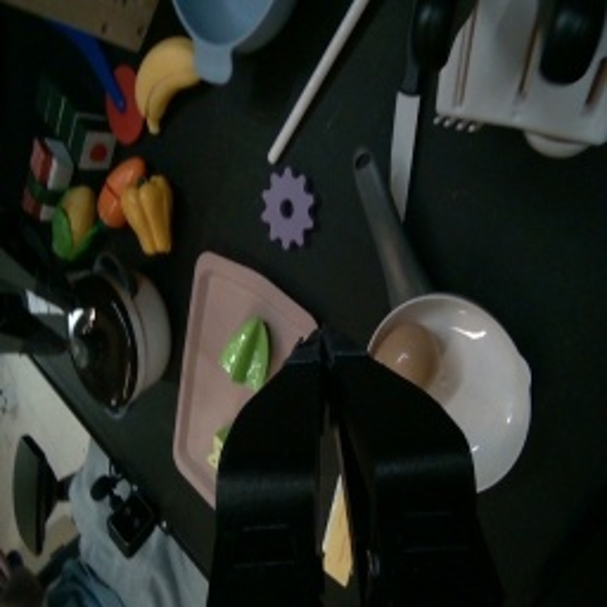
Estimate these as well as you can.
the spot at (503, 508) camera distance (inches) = 11.3
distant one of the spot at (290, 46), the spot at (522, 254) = spot at (290, 46)
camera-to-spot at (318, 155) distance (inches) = 12.7
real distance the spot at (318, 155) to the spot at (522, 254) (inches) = 6.7
